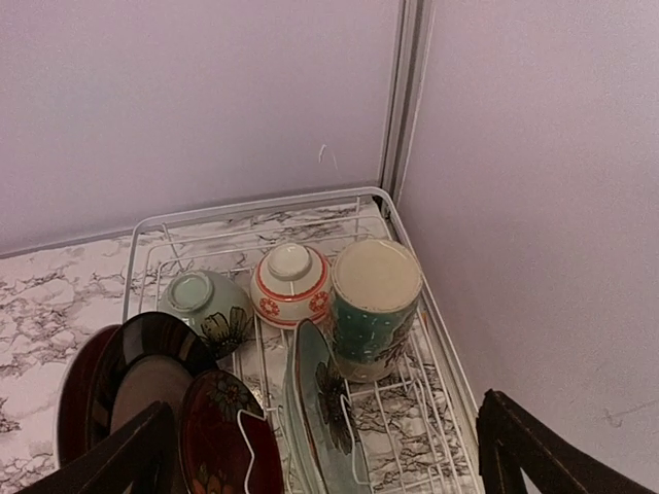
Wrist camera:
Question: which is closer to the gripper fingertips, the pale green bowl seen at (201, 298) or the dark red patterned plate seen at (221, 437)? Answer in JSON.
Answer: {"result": "dark red patterned plate"}

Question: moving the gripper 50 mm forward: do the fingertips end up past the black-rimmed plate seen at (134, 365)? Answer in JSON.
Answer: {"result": false}

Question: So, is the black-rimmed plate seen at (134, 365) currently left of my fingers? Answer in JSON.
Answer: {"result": true}

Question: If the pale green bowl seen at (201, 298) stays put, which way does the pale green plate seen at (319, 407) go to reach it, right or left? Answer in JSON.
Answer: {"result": "left"}

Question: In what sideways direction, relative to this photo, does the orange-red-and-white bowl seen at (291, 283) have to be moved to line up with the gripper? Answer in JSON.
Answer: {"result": "right"}

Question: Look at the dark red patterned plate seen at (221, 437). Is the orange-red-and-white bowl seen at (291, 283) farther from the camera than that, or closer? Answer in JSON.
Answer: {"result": "farther"}

